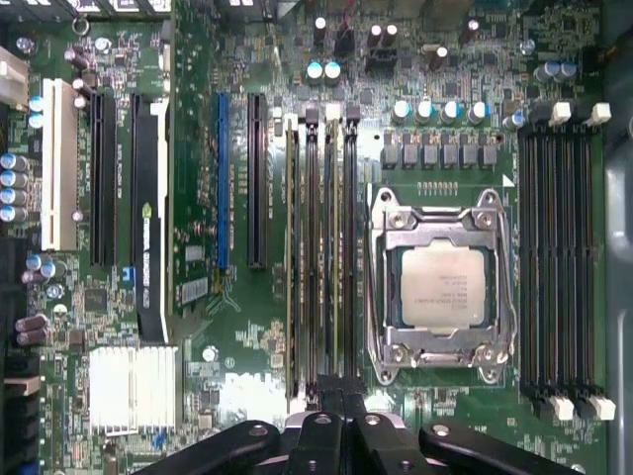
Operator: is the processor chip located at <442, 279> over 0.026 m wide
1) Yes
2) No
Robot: 1) Yes
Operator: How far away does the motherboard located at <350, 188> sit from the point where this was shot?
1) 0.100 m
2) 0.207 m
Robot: 2) 0.207 m
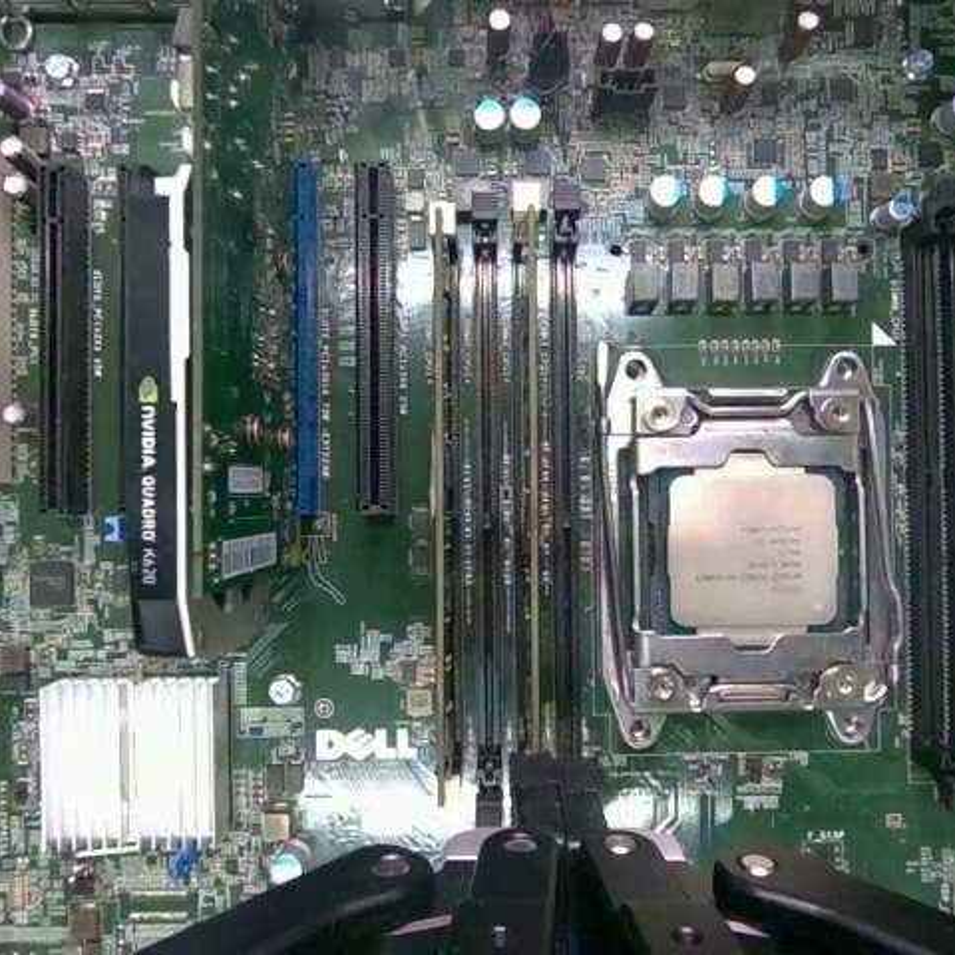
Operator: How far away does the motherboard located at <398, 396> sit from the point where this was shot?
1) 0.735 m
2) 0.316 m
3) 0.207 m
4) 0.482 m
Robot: 3) 0.207 m
